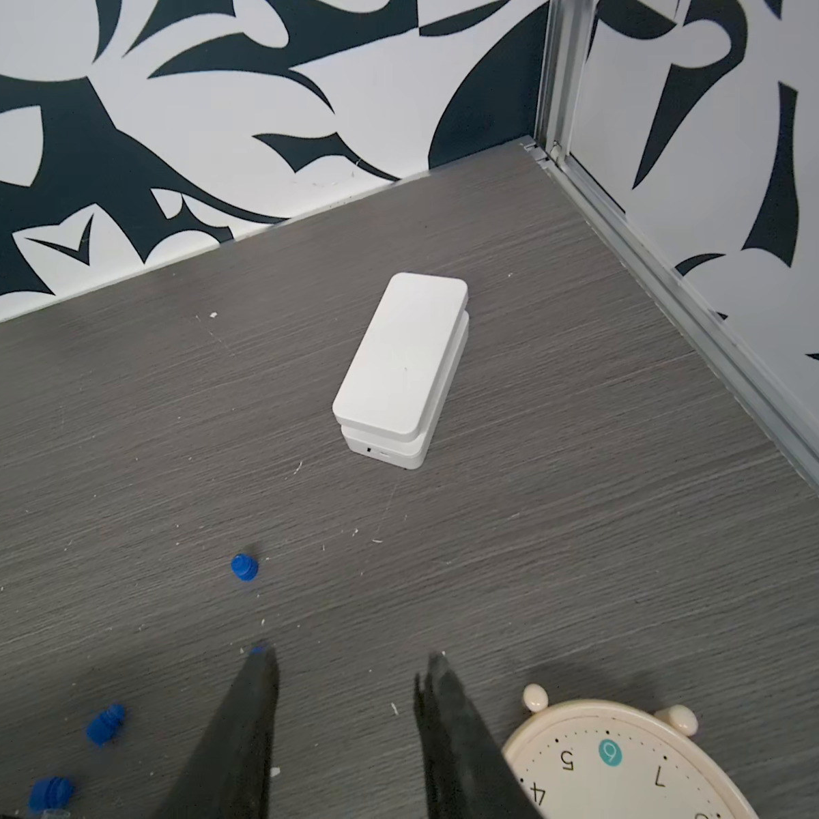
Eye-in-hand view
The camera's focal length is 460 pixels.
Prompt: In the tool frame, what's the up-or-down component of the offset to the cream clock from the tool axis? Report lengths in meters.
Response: Down by 0.16 m.

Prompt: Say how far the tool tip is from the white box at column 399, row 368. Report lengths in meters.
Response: ~0.26 m.

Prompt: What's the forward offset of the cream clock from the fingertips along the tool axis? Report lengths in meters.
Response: ~0.07 m.

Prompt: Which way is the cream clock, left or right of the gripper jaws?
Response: Right.

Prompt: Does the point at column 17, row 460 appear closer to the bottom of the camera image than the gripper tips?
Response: No.

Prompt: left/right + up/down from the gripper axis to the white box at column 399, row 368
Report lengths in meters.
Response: Right by 0.02 m and down by 0.04 m.

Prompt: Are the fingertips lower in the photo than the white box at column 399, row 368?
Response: Yes.

